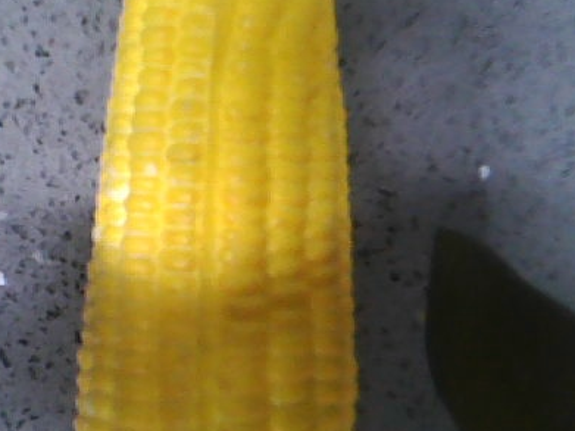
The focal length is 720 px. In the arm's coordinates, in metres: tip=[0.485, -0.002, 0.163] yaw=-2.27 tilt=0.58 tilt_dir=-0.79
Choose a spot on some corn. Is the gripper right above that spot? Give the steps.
Corn: pixel (216, 368)
Spot straight below the gripper: (208, 313)
Error right in the picture ≈ 0.001 m
Error up in the picture ≈ -0.009 m
Picture right, in the arm's axes = (cos(yaw), sin(yaw)) = (cos(-2.27), sin(-2.27)) = (-0.644, -0.765)
Picture up, in the arm's axes = (-sin(yaw), cos(yaw)) = (0.765, -0.644)
Move = error right × picture right + error up × picture up = 0.001 × (-0.644, -0.765) + (-0.009) × (0.765, -0.644) = (-0.008, 0.005) m
Goal = tip + move = (0.485, -0.002) + (-0.008, 0.005) = (0.477, 0.003) m
Length of the move = √((-0.008)² + 0.005²) = 0.009 m
Lined up (within 0.02 m)? 0.009 < 0.02, so yes
